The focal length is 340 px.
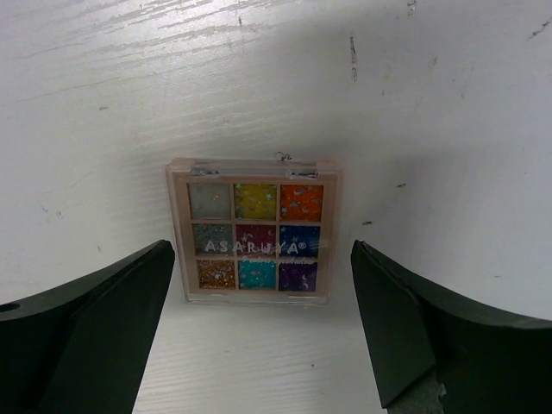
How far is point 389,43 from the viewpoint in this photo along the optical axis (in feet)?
0.386

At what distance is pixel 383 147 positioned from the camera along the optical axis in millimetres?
136

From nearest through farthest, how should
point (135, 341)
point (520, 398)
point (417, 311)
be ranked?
point (520, 398), point (417, 311), point (135, 341)

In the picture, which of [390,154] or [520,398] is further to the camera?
[390,154]

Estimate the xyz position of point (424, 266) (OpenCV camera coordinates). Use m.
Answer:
(0.072, 0.027, 0.163)

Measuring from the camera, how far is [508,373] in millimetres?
55

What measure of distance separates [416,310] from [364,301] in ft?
0.162

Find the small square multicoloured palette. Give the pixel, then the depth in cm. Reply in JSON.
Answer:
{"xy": [254, 230], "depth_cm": 14.8}

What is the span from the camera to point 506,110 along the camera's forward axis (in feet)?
0.420

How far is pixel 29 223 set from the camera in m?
0.155

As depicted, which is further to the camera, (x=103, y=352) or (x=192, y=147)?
(x=192, y=147)

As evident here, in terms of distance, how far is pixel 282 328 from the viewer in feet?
0.604

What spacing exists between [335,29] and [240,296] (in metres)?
0.123

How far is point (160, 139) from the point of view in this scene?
5.32 inches

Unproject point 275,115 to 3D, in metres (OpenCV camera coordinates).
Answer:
(0.000, -0.037, 0.130)

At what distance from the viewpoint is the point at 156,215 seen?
15.2 cm

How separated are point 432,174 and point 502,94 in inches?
1.49

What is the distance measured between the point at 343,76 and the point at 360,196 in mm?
50
